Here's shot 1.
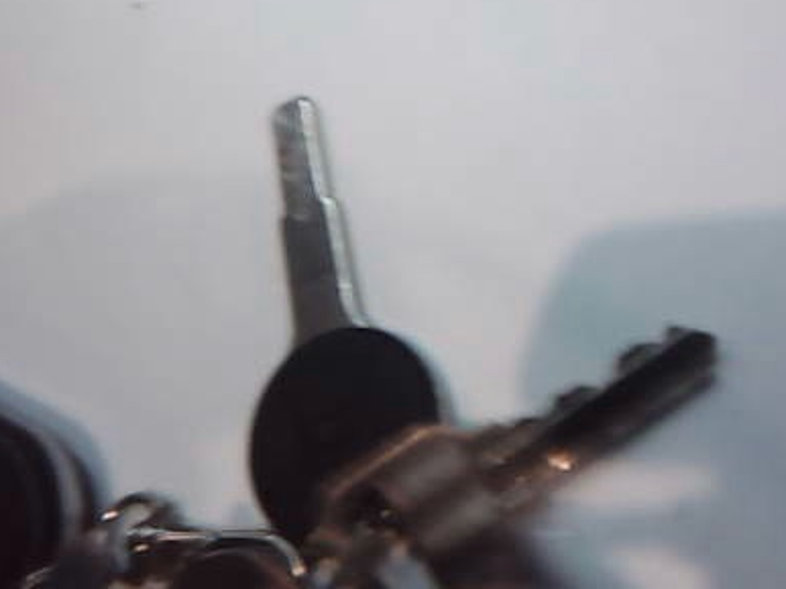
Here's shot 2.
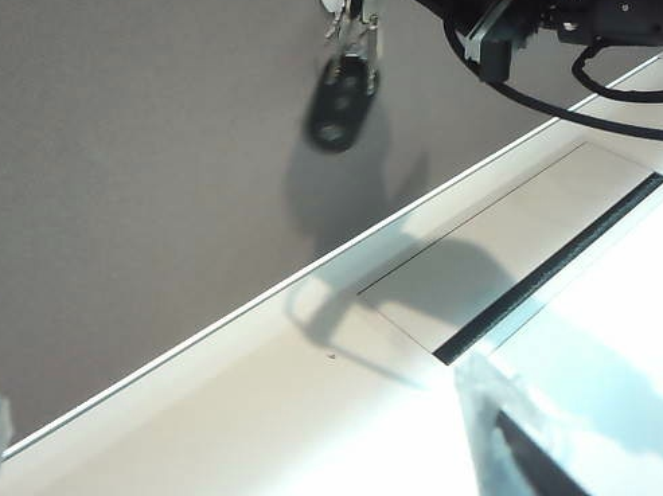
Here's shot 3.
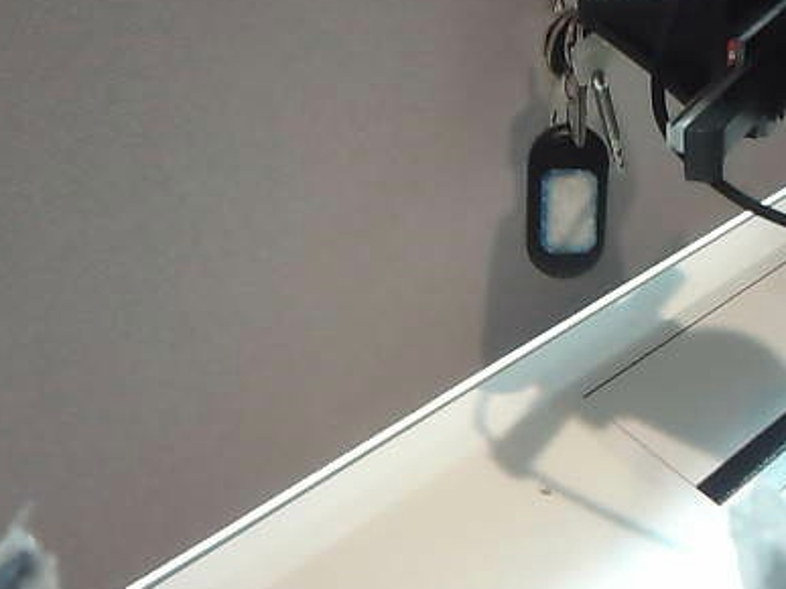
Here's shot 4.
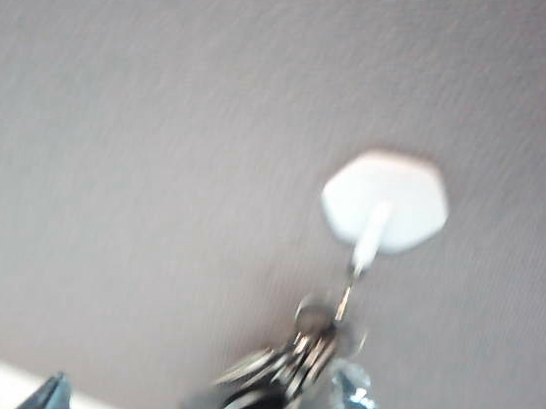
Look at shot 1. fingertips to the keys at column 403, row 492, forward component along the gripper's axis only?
1.1 cm more.
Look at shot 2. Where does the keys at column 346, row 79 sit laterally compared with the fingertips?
Should be 4.3 cm right.
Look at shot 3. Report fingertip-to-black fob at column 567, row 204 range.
The fingertips are 35.3 cm from the black fob at column 567, row 204.
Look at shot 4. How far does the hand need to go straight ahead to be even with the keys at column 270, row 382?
Roughly 4.9 cm ahead of the tips.
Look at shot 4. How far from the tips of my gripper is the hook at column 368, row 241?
6.0 cm, roughly.
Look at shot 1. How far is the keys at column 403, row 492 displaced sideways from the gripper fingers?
My estimate is 1.0 cm right.
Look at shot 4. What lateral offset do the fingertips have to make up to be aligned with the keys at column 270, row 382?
It's 1.8 cm right.
